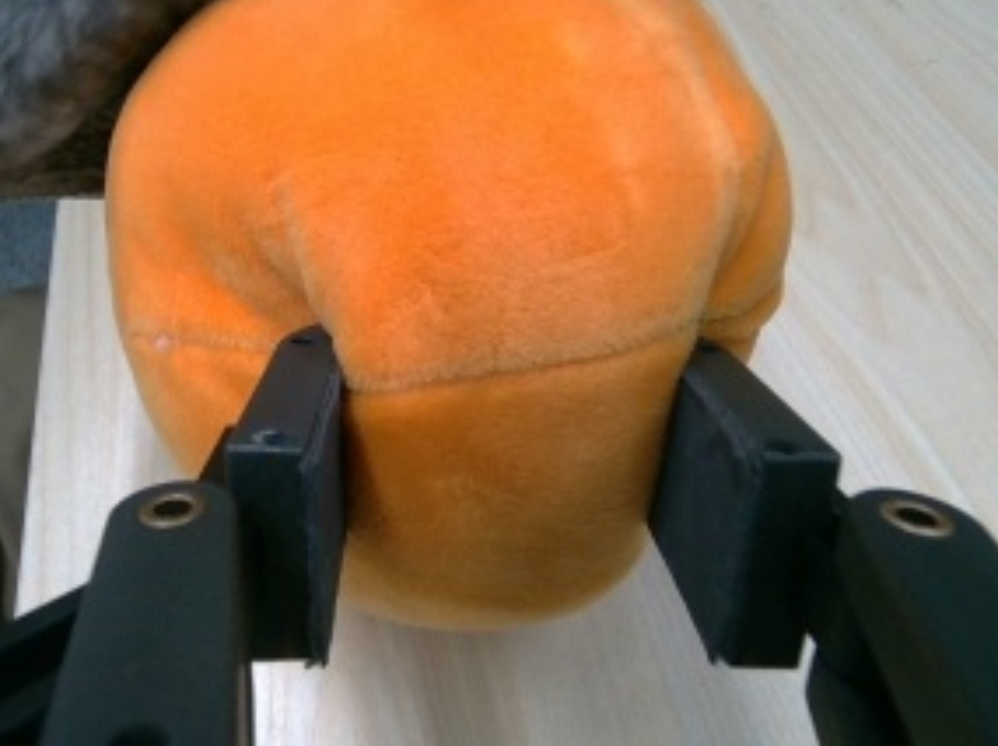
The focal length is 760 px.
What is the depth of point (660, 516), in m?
0.091
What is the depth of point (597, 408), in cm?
8.2
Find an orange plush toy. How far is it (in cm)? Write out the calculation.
Position in the image: (449, 162)
Endpoints: (140, 78), (676, 375)
Size in the image = sqrt((676 - 140)^2 + (375 - 78)^2) = 613 px
Actual size: about 7.9 cm
Distance = focal length * actual size / size in the image = 760 * 7.9 / 613 = 9.8 cm
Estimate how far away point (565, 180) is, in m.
0.080
